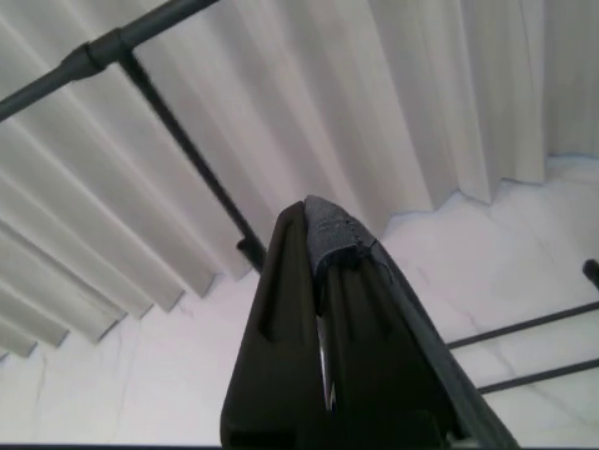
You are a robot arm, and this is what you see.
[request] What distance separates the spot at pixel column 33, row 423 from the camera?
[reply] 1.67 m
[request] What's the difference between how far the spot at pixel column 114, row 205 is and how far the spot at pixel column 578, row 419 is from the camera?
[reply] 0.42 m
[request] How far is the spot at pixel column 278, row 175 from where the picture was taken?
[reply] 1.41 m
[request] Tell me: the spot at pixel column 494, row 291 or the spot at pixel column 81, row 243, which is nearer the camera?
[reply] The spot at pixel column 494, row 291
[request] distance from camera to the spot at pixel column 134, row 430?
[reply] 1.45 m
